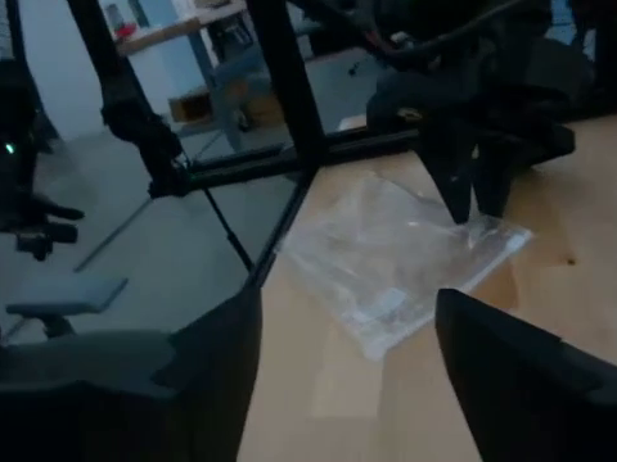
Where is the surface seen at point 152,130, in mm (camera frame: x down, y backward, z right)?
(-146, -602, -227)

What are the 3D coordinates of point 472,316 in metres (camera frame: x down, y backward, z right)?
(0.018, -0.085, 0.034)

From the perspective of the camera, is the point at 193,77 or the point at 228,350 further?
the point at 193,77

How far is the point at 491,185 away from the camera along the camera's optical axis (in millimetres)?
350

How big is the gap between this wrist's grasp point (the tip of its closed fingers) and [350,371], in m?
0.176

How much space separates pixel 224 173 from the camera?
0.613 meters

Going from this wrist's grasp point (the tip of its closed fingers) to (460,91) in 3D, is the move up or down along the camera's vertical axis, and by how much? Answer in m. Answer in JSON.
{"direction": "up", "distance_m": 0.120}

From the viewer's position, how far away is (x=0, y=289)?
2291 mm

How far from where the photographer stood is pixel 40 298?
73.6cm

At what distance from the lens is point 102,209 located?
3.002m

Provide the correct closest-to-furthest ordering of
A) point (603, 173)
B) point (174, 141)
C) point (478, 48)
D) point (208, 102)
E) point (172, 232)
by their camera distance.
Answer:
point (478, 48) < point (603, 173) < point (174, 141) < point (172, 232) < point (208, 102)

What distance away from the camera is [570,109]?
1.484 ft

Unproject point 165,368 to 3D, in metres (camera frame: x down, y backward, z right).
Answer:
(0.021, -0.063, -0.022)

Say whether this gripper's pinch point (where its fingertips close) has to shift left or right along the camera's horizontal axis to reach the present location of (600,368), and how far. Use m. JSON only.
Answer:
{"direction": "right", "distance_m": 0.035}

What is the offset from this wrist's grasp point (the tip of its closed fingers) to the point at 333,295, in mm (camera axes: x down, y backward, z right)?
(33, -227, 10)

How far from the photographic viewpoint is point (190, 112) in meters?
2.818

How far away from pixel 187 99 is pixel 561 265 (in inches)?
110.93

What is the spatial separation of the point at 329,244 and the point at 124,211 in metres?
2.747

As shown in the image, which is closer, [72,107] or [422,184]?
[422,184]

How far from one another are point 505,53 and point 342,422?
27.1 centimetres

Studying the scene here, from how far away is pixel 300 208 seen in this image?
483 millimetres

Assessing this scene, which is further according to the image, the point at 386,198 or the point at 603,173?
the point at 386,198

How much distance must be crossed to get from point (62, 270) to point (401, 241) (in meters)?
2.459

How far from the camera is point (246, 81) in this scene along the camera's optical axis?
121.33 inches

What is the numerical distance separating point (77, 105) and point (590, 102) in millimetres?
4748

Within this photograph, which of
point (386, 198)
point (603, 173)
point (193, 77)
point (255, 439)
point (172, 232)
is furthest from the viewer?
point (193, 77)

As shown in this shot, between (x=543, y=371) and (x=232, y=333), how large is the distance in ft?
0.173
